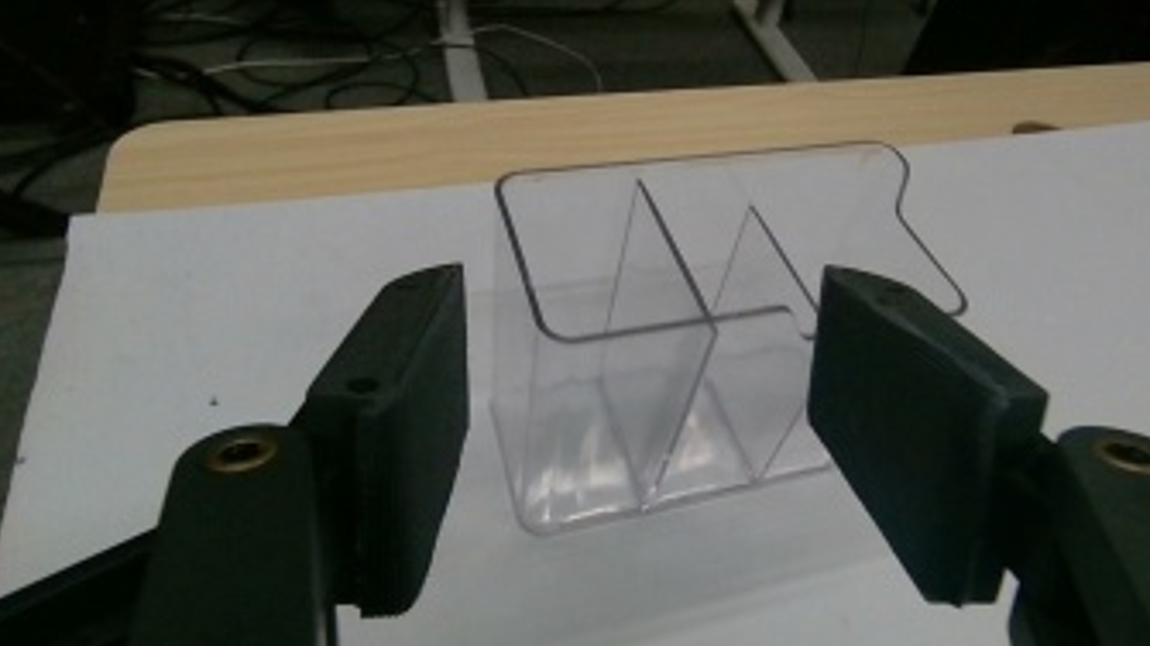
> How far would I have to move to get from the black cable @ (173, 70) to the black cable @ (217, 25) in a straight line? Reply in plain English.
Going straight from the black cable @ (173, 70) to the black cable @ (217, 25) covers 21.0 cm.
